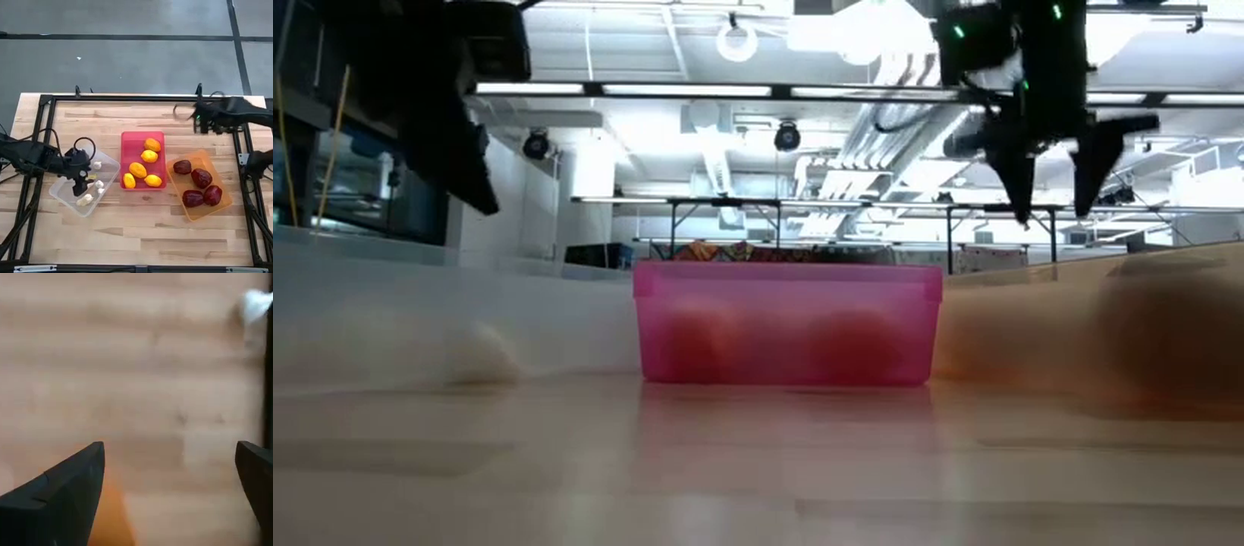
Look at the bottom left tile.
Q1. what depth is the garlic bulb at (256, 303) at
(1) 0.42 m (2) 0.76 m (3) 1.38 m (4) 0.24 m
A1. 4

Q2. what is distance of the point at (69, 328) to the camera
(1) 0.24 m (2) 0.13 m
A2. 1

Q3. distance from camera to the point at (5, 376)?
(1) 2.39 m (2) 0.51 m (3) 0.24 m (4) 1.11 m
A3. 3

Q4. How much distance separates the camera from the point at (146, 529)?
(1) 0.26 m (2) 0.15 m (3) 0.08 m (4) 0.48 m
A4. 1

Q5. So is the point at (21, 301) further from the camera than 0.5 m, would you say?
(1) Yes (2) No
A5. 2

Q6. the camera and the point at (242, 513) less than 0.5 m apart?
(1) Yes (2) No
A6. 1

Q7. Report the depth value at the point at (148, 312).
(1) 0.25 m (2) 0.09 m (3) 0.15 m
A7. 1

Q8. How far does the point at (115, 408) lie from the point of view of this shot?
(1) 0.25 m (2) 0.51 m
A8. 1

